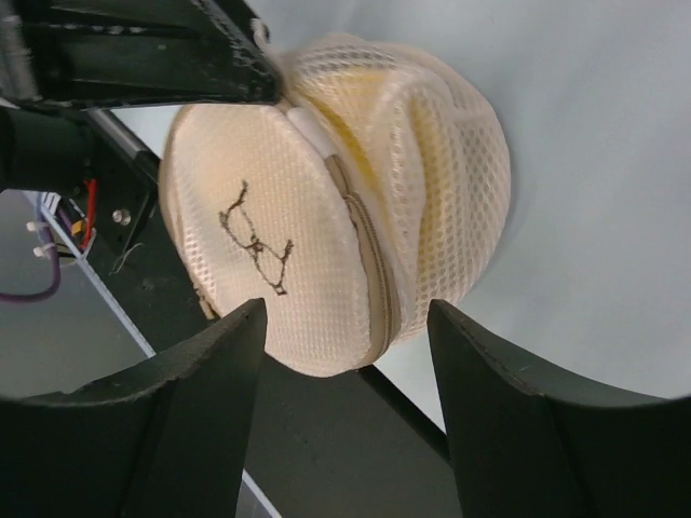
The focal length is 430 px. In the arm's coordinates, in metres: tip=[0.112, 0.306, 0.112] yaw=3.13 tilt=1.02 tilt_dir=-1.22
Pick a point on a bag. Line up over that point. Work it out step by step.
Bag: pixel (347, 204)
Spot straight below the gripper: (376, 302)
Gap right in the picture ≈ -0.006 m
Gap up in the picture ≈ 0.039 m
Picture right, in the arm's axes = (cos(yaw), sin(yaw)) = (cos(3.13), sin(3.13)) = (-1.000, 0.012)
Picture up, in the arm's axes = (-sin(yaw), cos(yaw)) = (-0.012, -1.000)
Move = gap right * picture right + gap up * picture up = -0.006 * (-1.000, 0.012) + 0.039 * (-0.012, -1.000) = (0.006, -0.039) m
New position = tip + move = (0.112, 0.306) + (0.006, -0.039) = (0.118, 0.267) m
Length of the move = sqrt(0.006^2 + (-0.039)^2) = 0.039 m
Lined up already (within 0.02 m)? 0.039 >= 0.02, so no
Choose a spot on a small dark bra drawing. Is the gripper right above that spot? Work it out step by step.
Small dark bra drawing: pixel (255, 247)
Spot straight below the gripper: (376, 302)
Gap right in the picture ≈ -0.063 m
Gap up in the picture ≈ 0.024 m
Picture right, in the arm's axes = (cos(yaw), sin(yaw)) = (cos(3.13), sin(3.13)) = (-1.000, 0.012)
Picture up, in the arm's axes = (-sin(yaw), cos(yaw)) = (-0.012, -1.000)
Move = gap right * picture right + gap up * picture up = -0.063 * (-1.000, 0.012) + 0.024 * (-0.012, -1.000) = (0.063, -0.025) m
New position = tip + move = (0.112, 0.306) + (0.063, -0.025) = (0.175, 0.281) m
Length of the move = sqrt(0.063^2 + (-0.025)^2) = 0.068 m
Lined up (within 0.02 m)? 0.068 >= 0.02, so no
